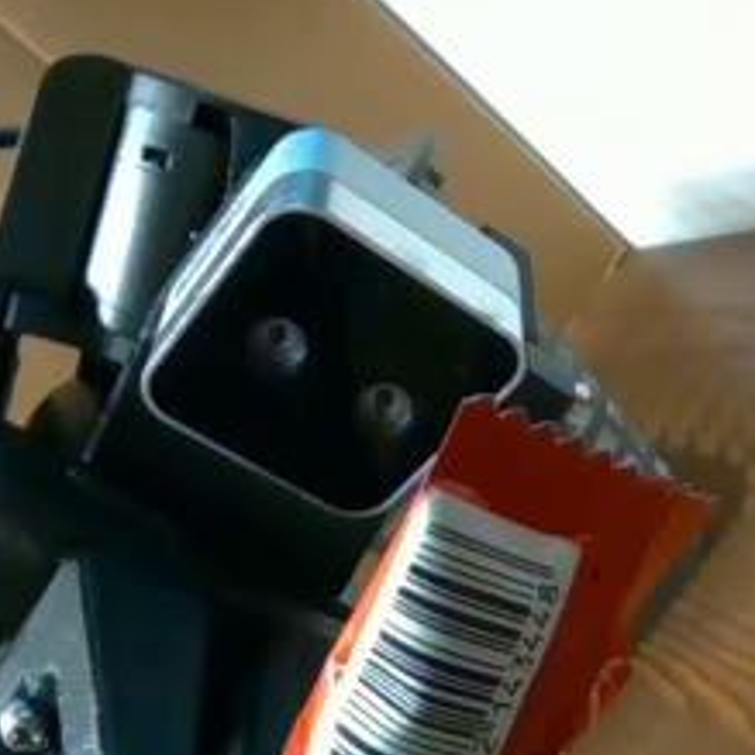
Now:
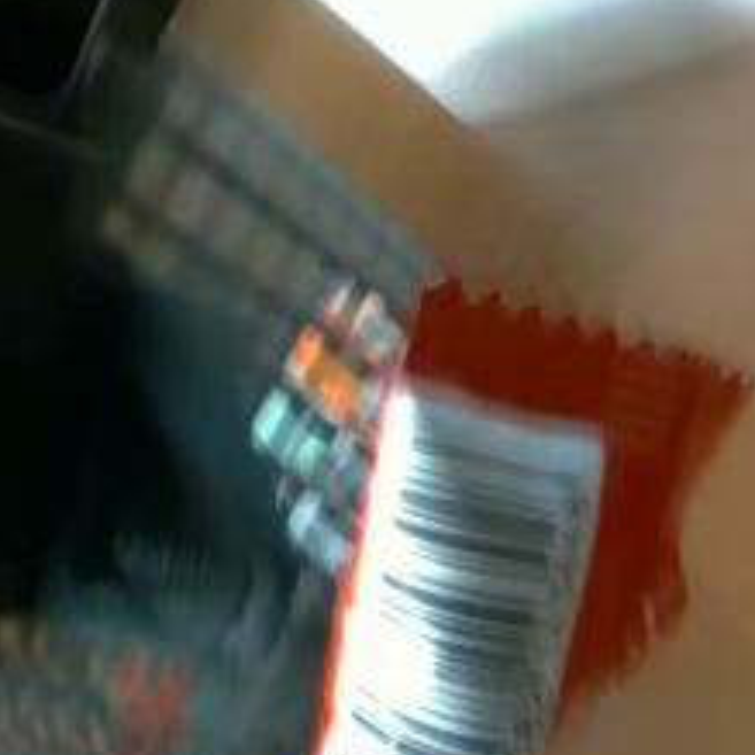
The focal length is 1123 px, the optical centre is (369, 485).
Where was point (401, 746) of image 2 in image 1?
moved
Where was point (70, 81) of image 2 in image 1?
moved
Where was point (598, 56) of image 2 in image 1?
out of view
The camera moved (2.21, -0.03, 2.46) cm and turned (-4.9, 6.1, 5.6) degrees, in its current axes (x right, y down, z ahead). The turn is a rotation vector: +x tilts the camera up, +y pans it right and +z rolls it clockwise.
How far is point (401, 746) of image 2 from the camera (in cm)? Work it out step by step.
Match in image 1: it moved, so can't triangulate
Depth by eye ≈ 7.6 cm
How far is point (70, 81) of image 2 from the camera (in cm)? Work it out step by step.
Match in image 1: it moved, so can't triangulate
Depth by eye ≈ 17.1 cm
